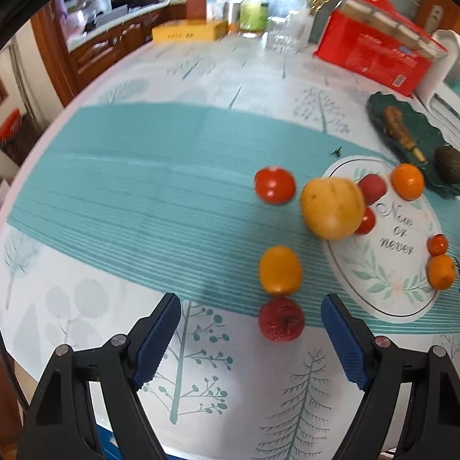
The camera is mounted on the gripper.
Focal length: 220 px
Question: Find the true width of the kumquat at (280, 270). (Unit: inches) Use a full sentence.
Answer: The real width of the kumquat at (280, 270) is roughly 1.2in.

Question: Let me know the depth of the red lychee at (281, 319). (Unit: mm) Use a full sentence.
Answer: The distance between the lens and the red lychee at (281, 319) is 134mm.

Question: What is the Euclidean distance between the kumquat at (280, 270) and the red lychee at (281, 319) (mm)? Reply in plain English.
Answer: Straight-line distance, the kumquat at (280, 270) to the red lychee at (281, 319): 33mm.

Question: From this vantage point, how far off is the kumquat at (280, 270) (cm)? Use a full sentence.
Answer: In this image, the depth of the kumquat at (280, 270) is roughly 14.7cm.

